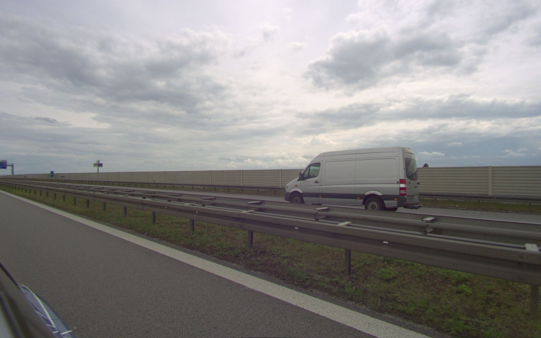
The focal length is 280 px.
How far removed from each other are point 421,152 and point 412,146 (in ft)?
1.26

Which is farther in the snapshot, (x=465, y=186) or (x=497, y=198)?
(x=465, y=186)

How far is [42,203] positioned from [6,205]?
4.66 feet

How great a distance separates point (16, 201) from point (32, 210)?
222 inches

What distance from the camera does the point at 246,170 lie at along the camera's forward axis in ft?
92.6

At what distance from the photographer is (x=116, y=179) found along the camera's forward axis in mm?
48626

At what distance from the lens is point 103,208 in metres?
10.7

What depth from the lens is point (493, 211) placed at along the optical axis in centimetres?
841

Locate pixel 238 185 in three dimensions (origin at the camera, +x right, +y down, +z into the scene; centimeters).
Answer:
(-262, 160, 2634)

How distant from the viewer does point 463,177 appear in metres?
8.92

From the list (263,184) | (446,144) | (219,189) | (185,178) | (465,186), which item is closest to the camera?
(465,186)

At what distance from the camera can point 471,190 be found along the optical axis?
8726mm

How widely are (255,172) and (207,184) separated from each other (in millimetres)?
5566

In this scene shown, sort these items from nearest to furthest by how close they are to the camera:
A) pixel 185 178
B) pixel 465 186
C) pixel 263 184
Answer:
pixel 465 186, pixel 263 184, pixel 185 178

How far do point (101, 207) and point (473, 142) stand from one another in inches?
558

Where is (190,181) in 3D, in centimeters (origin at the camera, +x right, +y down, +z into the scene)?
(-938, 159, 3456)

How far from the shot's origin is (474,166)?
875cm

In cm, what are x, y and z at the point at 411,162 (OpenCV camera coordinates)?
(516, -19, 998)

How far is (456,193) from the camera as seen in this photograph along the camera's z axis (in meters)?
8.96

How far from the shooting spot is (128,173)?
149ft

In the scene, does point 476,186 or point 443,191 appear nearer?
point 476,186

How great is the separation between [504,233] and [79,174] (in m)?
73.7

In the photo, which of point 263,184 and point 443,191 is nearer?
point 443,191
